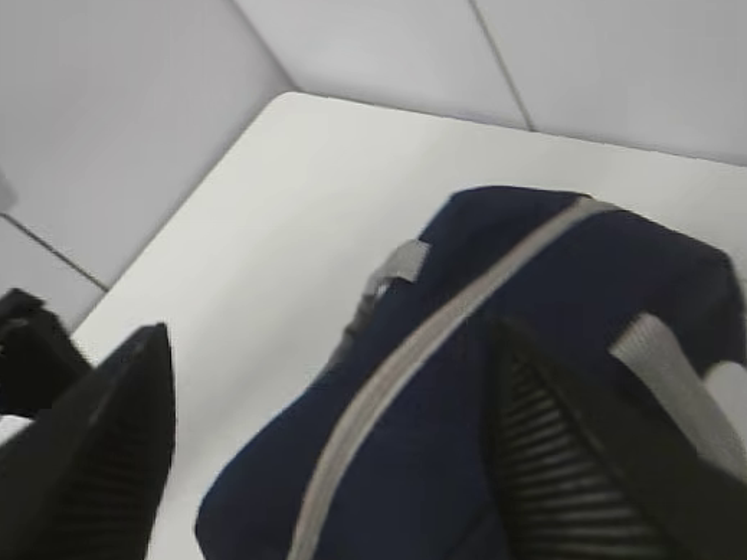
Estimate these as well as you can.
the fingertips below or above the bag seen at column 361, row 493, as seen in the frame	above
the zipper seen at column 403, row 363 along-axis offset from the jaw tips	0.123 m
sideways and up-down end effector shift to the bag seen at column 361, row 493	right by 0.014 m and down by 0.119 m
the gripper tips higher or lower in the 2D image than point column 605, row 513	higher
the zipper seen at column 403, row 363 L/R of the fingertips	right
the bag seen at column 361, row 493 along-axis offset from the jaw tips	0.089 m
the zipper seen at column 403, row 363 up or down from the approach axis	down
